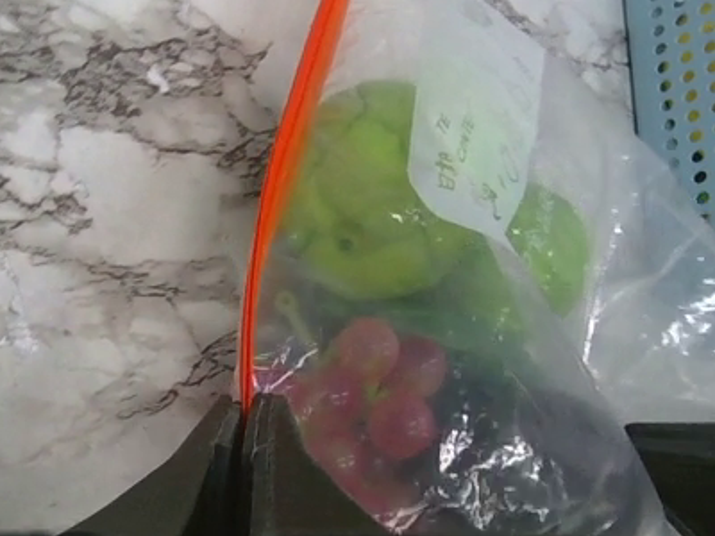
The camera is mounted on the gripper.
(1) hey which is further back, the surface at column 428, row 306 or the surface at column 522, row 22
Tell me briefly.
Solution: The surface at column 522, row 22, I'd say.
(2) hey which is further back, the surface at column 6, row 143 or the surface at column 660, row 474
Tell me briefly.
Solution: The surface at column 660, row 474, I'd say.
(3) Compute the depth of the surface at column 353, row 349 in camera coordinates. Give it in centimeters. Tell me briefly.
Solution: 20.3 cm, roughly.
